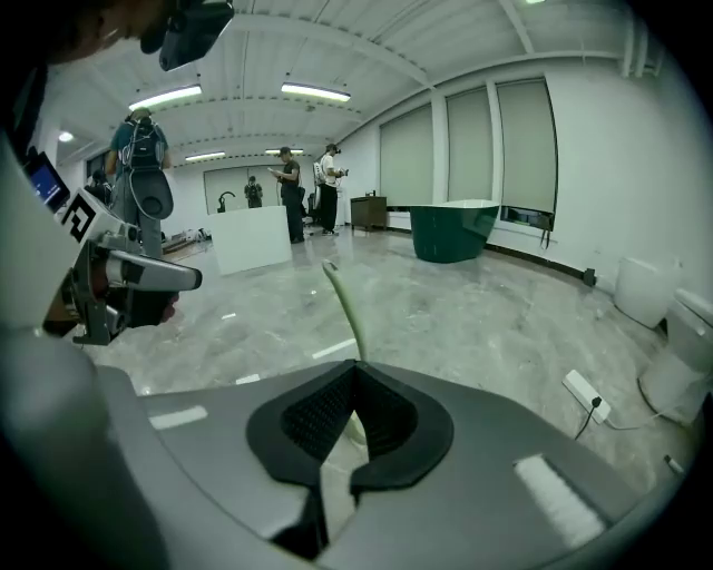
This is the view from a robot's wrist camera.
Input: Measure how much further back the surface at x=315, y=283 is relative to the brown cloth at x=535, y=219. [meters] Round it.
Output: not in this picture
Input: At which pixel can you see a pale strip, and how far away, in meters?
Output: x=345, y=301, 0.23 m
